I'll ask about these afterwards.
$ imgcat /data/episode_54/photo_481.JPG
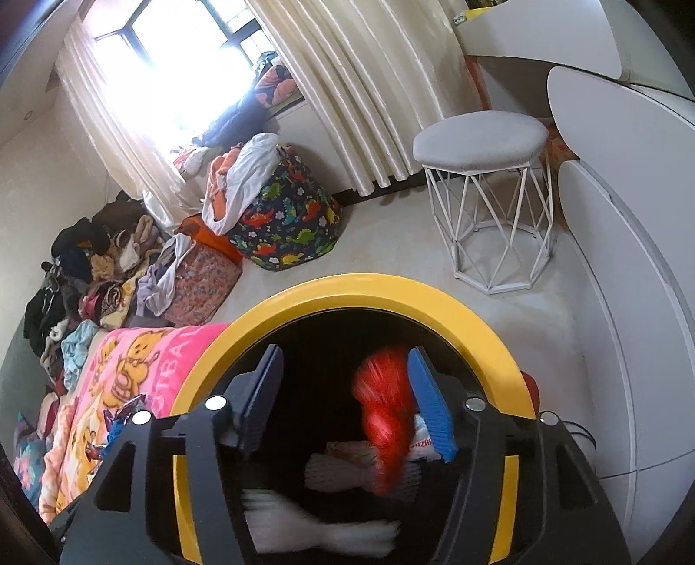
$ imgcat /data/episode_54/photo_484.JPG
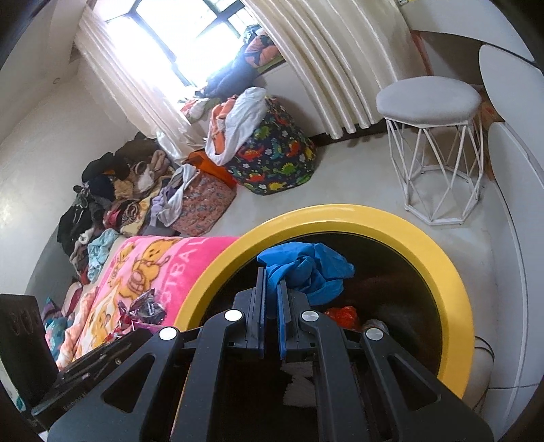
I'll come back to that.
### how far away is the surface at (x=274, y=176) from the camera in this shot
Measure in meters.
Roughly 1.162 m.

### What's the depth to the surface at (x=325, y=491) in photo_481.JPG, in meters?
I'd say 0.256 m.

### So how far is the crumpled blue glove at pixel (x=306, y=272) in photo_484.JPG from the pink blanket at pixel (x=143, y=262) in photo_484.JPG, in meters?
Best guess: 0.470 m.

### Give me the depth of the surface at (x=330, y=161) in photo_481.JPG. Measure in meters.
Looks like 1.243 m.

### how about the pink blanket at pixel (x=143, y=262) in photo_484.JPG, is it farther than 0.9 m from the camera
no

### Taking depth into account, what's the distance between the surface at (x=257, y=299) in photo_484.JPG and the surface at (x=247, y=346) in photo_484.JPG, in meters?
I'd say 0.026 m.

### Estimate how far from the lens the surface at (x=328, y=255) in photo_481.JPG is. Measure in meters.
Close to 1.229 m.

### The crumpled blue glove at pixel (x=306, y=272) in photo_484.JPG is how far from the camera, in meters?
About 0.121 m from the camera.

